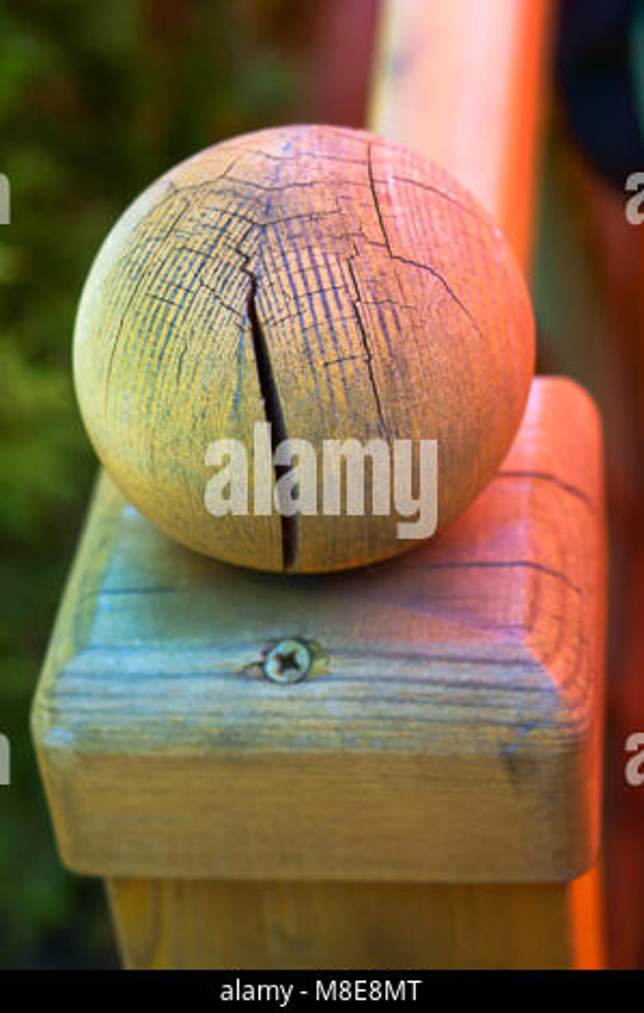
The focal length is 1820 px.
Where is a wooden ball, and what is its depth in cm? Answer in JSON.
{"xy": [302, 337], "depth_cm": 34.5}
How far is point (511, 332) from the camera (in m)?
0.368
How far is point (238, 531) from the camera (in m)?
0.365
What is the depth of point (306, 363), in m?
0.345
